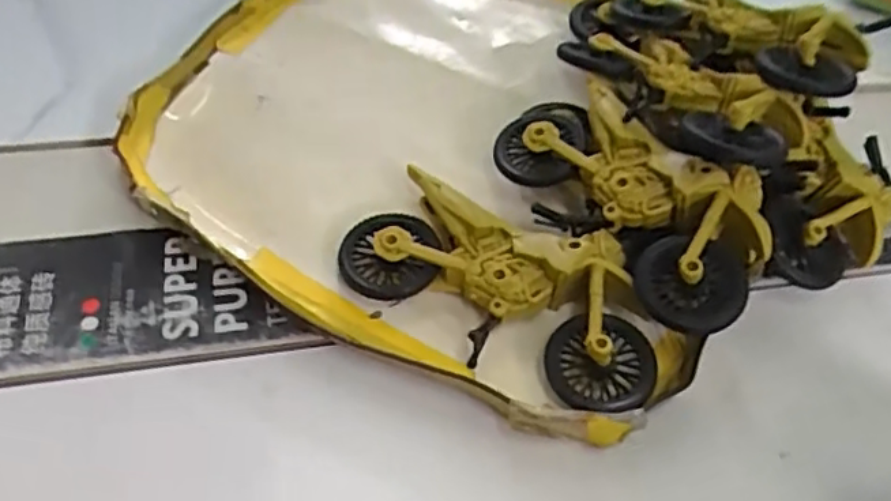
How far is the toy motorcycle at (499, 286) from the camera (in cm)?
29.0
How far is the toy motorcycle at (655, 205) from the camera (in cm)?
30.4
